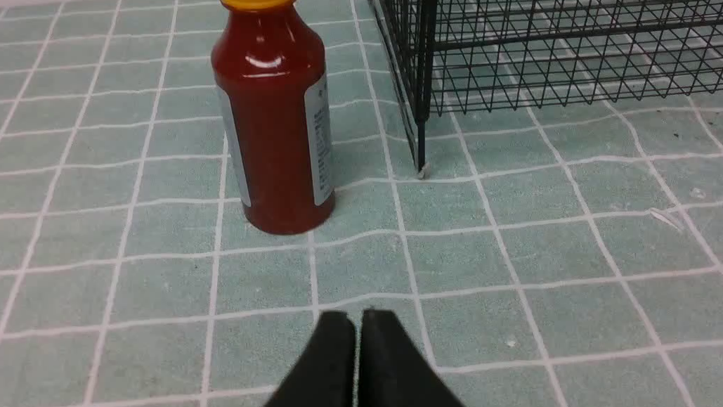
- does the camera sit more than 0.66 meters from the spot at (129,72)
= no
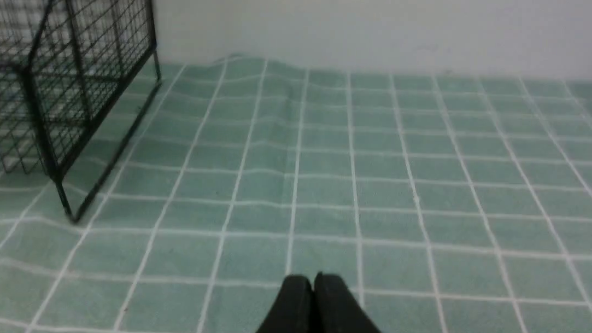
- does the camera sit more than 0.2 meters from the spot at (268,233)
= yes
